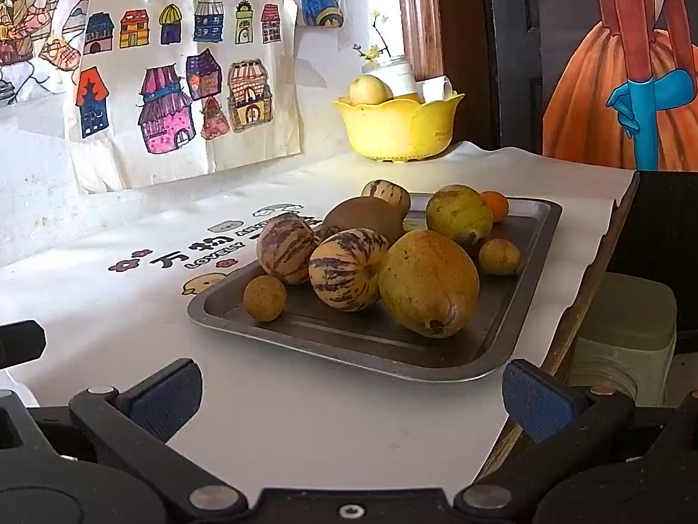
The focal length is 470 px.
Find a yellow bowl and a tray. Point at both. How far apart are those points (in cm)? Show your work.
Yellow bowl: at (403, 129), depth ≈ 65.9 cm
Tray: at (362, 337), depth ≈ 25.9 cm
Offset in the image plane ≈ 23.5 cm
Depth offset = 65.9 - 25.9 = 40.0 cm
Straight-line distance = sqrt(offset in the image plane^2 + depth offset^2) = sqrt(23.5^2 + 40.0^2) = 46.4 cm
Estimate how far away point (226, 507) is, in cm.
5.3
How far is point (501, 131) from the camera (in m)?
0.958
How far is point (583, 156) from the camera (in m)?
0.947
